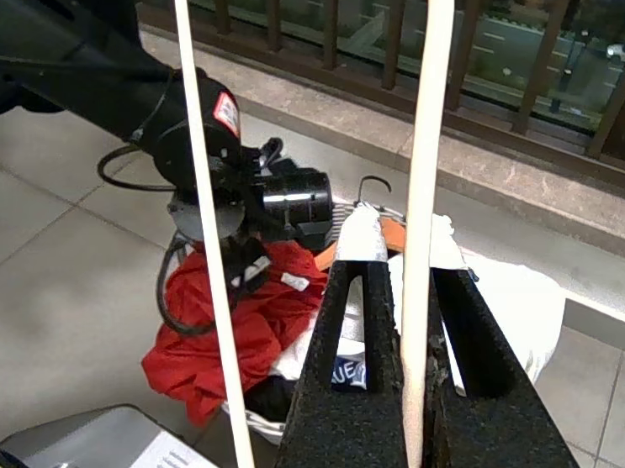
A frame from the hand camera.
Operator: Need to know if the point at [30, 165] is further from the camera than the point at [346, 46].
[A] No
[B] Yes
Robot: B
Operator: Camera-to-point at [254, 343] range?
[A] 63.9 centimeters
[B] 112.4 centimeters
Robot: A
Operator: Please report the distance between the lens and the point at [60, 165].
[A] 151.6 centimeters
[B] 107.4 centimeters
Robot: A
